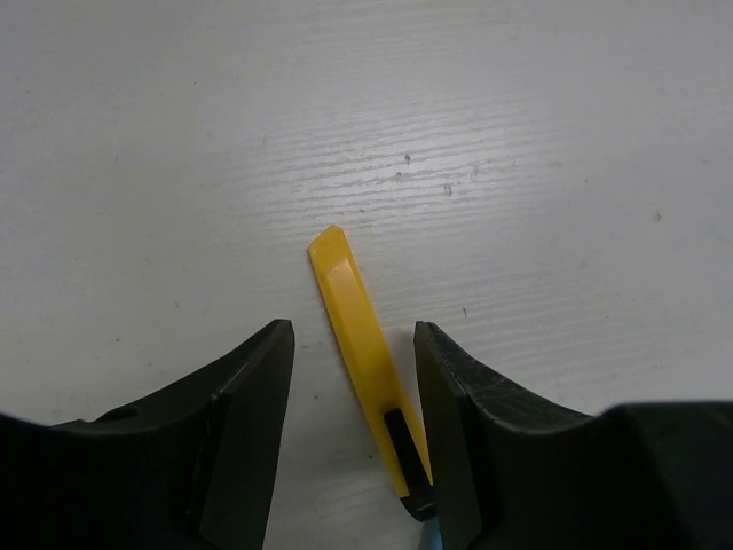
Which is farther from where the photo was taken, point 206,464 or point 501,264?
point 501,264

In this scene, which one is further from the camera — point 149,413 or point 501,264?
point 501,264

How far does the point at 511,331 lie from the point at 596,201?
60mm

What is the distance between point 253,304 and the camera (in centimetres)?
15.0

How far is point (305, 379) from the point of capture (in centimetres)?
15.2

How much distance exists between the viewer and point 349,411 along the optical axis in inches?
6.03

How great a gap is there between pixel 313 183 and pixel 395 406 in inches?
3.16

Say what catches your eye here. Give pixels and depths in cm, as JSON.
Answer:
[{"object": "white table", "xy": [538, 127], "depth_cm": 16.7}, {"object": "thin yellow plastic pen", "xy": [345, 281], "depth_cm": 14.9}]

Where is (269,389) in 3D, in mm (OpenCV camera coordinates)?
(-26, 28, 116)

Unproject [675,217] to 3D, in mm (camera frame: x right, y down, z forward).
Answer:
(119, -25, 173)

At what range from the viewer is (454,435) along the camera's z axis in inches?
3.29

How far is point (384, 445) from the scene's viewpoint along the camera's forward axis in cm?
14.7

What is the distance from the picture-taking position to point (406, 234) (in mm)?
158

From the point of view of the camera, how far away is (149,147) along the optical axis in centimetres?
14.8

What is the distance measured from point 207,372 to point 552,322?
12.2 cm

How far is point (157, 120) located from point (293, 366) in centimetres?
9.4

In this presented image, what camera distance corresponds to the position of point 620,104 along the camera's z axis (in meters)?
0.172

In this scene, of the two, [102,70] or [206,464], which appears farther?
[102,70]
